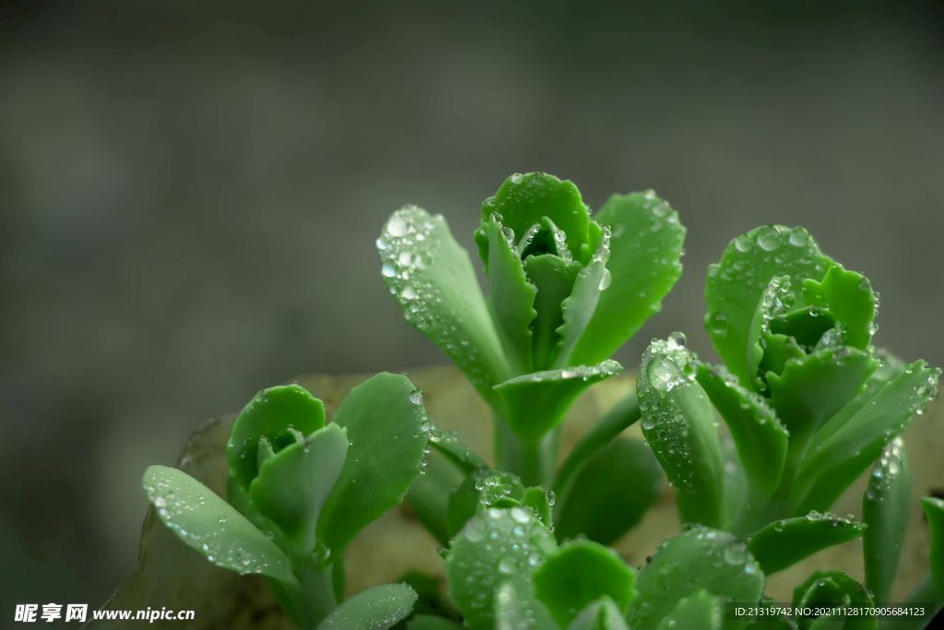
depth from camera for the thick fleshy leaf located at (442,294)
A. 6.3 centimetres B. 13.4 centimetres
B.
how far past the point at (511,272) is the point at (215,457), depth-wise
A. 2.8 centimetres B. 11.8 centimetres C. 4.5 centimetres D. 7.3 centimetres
A.
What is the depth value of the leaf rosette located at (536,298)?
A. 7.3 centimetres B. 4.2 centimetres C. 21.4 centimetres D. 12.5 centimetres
D.
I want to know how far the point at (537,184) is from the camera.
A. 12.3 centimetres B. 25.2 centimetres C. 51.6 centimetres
A.
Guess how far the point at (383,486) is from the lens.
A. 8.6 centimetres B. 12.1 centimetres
B.
